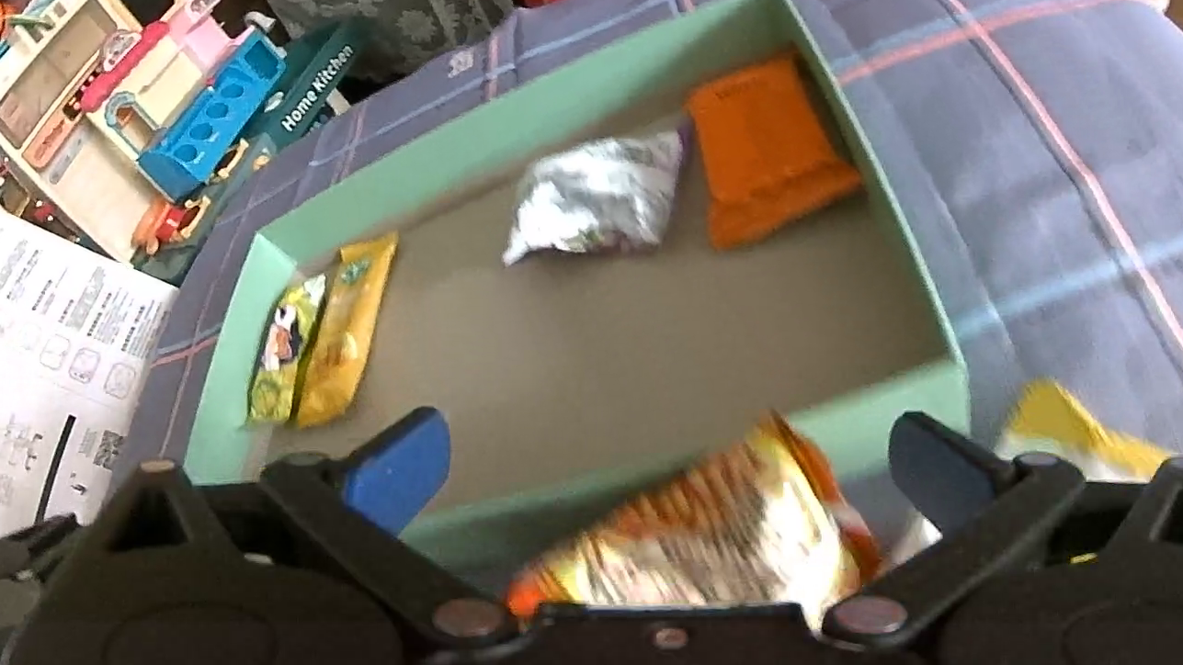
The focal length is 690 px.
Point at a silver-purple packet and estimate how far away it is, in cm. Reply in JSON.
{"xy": [597, 201], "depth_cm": 32.3}
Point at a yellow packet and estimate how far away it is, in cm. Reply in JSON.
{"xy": [344, 330], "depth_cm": 36.9}
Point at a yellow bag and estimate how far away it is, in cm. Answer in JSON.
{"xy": [1102, 454], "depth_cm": 17.2}
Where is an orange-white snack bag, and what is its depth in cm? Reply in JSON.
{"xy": [707, 541], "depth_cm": 17.1}
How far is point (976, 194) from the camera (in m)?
0.27
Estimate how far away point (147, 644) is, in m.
0.04
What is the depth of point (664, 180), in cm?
33.0
